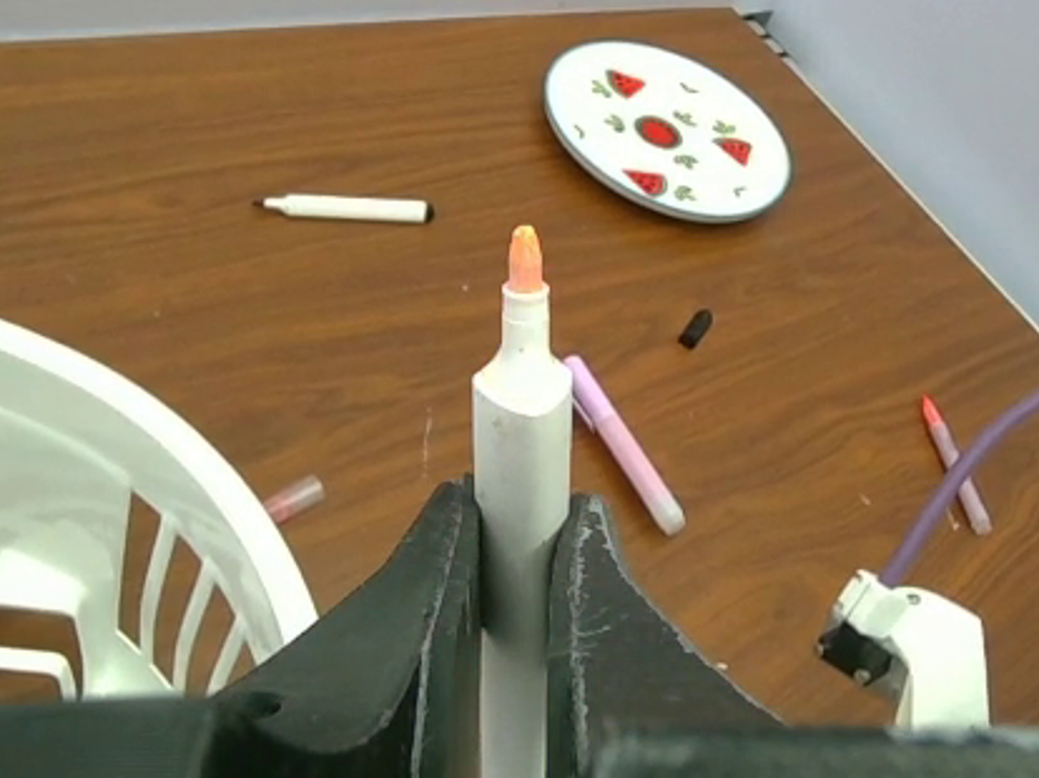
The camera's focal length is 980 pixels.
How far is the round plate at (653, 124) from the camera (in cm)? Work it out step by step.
Real size ≈ 20.6 cm
Edge pixels: (548, 73), (784, 191)
Size in pixels = √((784 - 548)² + (191 - 73)²) = 264 px
Distance = focal length × real size / size in pixels = 980 × 20.6 / 264 = 76.5 cm
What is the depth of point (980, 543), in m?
0.618
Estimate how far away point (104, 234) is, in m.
0.544
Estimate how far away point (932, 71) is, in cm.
89.0
